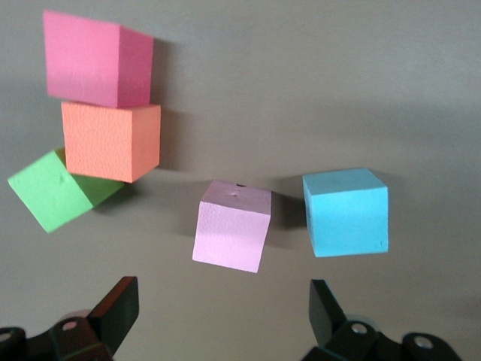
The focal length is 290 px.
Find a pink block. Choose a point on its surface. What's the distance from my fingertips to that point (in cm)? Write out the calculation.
Where the fingertips would meet: pixel (224, 293), depth ~ 16.4 cm
Pink block: pixel (231, 226), depth ~ 24.8 cm
Forward = object depth - fingertip depth = 24.8 - 16.4 = 8.4 cm
Right of the fingertips ~ 0.1 cm
Down from the fingertips ~ -2.6 cm
Distance = sqrt(forward**2 + right**2 + down**2) = sqrt(8.4**2 + 0.1**2 + (-2.6)**2) = 8.8 cm
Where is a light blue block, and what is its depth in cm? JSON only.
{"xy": [346, 211], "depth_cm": 23.8}
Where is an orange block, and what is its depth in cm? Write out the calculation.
Position in the image: (111, 141)
Opposite edges: (65, 141), (159, 144)
Size in pixels = sqrt((159 - 65)**2 + (144 - 141)**2) = 94 px
True size ~ 8.1 cm
Depth = focal length * true size / size in pixels = 290 * 8.1 / 94 = 25.0 cm
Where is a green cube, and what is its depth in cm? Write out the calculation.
Position in the image: (52, 189)
Opposite edges: (46, 153), (85, 212)
Size in pixels = sqrt((85 - 46)**2 + (212 - 153)**2) = 71 px
True size ~ 6.0 cm
Depth = focal length * true size / size in pixels = 290 * 6.0 / 71 = 24.5 cm
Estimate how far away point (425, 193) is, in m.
0.284
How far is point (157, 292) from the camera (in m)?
0.358
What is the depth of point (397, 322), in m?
0.337
